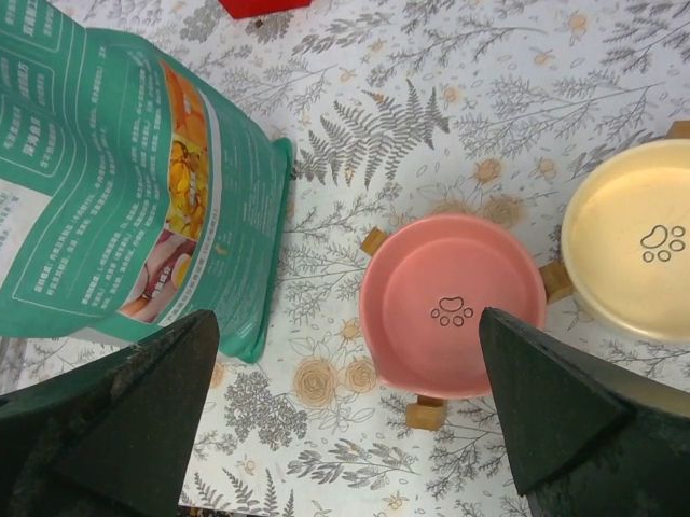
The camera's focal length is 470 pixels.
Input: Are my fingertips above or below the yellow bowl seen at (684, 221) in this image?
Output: below
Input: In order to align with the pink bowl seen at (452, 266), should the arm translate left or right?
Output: right
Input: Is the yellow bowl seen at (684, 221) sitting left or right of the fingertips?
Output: right
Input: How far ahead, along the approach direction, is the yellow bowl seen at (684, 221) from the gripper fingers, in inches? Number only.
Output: 5.3
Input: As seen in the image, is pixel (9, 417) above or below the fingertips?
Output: below
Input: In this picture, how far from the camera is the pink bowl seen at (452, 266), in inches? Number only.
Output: 13.8
